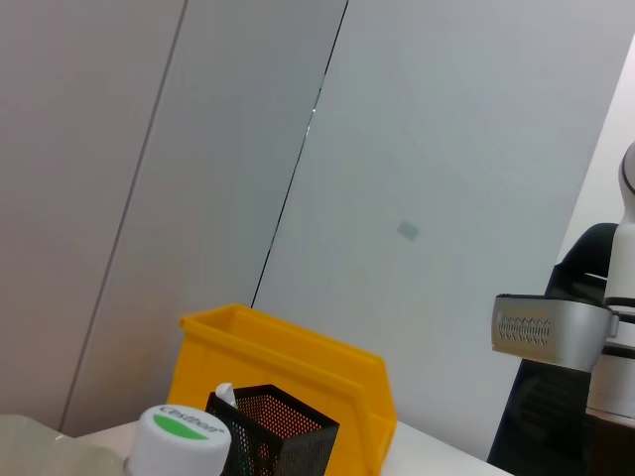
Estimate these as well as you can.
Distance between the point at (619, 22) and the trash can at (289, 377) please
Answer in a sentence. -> In the real scene, the point at (619, 22) and the trash can at (289, 377) are separated by 64.6 centimeters, point to point.
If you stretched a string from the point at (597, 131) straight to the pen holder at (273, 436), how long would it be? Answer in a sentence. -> The straight-line distance between the point at (597, 131) and the pen holder at (273, 436) is 64.1 centimeters.
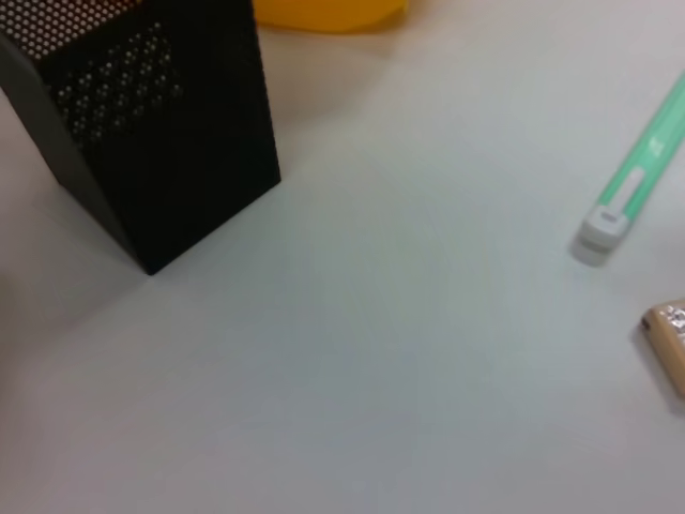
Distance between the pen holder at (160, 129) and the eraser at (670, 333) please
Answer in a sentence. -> In the real scene, the pen holder at (160, 129) and the eraser at (670, 333) are separated by 18.6 centimeters, point to point.
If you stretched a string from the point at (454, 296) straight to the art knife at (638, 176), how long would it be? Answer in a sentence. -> The straight-line distance between the point at (454, 296) and the art knife at (638, 176) is 9.0 centimeters.
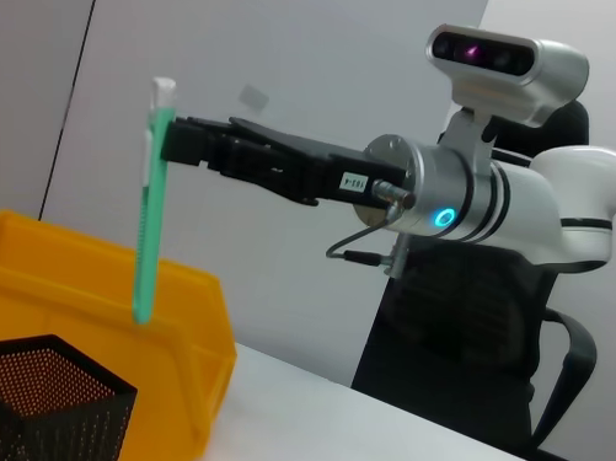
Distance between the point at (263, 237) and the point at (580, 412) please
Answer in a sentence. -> In the real scene, the point at (263, 237) and the point at (580, 412) are separated by 217.6 centimeters, point to point.
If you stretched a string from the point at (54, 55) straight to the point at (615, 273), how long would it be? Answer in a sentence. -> The straight-line distance between the point at (54, 55) and the point at (615, 273) is 222.4 centimeters.
